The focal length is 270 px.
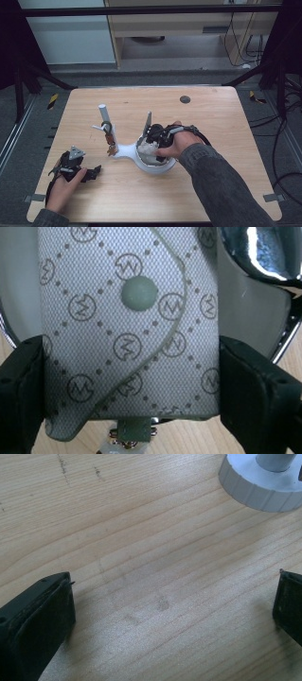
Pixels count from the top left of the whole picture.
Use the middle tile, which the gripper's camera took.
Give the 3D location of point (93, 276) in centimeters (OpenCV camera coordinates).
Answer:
(-1.6, -1.7, 6.9)

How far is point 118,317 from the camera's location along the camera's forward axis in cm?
7.1

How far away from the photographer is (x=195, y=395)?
79 mm

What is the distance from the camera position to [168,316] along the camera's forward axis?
74 mm

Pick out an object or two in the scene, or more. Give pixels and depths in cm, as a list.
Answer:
- grey pouch (124, 299): 7.1 cm

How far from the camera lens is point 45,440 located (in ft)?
0.638

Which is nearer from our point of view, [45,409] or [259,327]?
[45,409]

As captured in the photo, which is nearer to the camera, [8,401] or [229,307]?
[8,401]

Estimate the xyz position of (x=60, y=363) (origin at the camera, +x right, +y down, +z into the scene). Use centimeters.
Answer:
(-2.5, 0.6, 7.1)

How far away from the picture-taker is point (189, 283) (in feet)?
0.249

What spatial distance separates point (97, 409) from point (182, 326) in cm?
3.3

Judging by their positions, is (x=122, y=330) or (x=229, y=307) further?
(x=229, y=307)

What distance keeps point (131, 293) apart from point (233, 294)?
5.1 centimetres

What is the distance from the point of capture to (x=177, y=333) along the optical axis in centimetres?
7.5

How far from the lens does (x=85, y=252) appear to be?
0.069 metres

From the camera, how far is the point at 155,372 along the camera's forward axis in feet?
0.247

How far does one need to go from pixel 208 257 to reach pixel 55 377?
0.182ft
